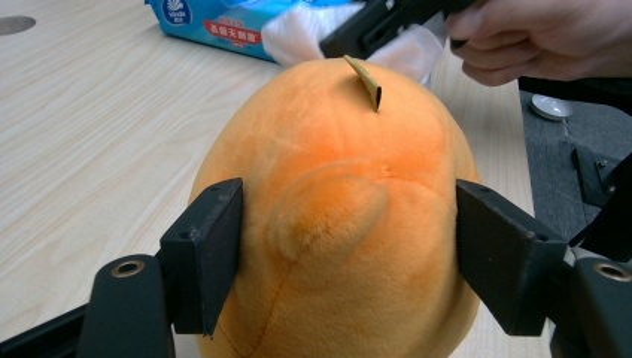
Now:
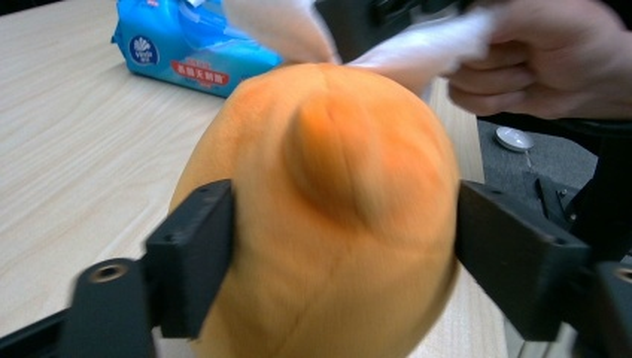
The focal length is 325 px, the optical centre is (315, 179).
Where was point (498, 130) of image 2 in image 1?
[534, 98]
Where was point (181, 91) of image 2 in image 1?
[214, 52]
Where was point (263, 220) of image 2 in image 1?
moved
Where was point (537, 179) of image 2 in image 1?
[574, 149]
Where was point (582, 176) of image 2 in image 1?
[624, 146]
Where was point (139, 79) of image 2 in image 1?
[173, 41]
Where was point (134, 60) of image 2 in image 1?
[168, 21]
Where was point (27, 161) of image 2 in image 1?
[77, 119]
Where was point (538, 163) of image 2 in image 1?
[577, 132]
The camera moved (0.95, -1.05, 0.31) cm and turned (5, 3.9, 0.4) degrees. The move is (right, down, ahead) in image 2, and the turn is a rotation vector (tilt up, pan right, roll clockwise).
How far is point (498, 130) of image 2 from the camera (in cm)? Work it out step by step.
In image 1: (534, 98)
Lens distortion: small
Without the rotation = (534, 98) rotated by (-5, -3.9, -0.4) degrees = (499, 129)
Parallax in x = 499 - 498 = 1 px, too small to triangulate
Estimated depth ≈ 147.1 cm
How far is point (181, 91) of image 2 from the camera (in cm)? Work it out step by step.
In image 1: (214, 52)
Lens distortion: small
Without the rotation = (214, 52) rotated by (-5, -3.9, -0.4) degrees = (192, 82)
Parallax in x = 192 - 181 = 11 px
Pixels from centre = 192 - 315 = -123 px
Depth = (focal length × move right - pixels from centre × move ahead) / parallax = (325 × 0.95 - (-123) × 0.31) / 11 = (308.75 - (-38.13)) / 11 = 346.88 / 11 = 31.5 cm
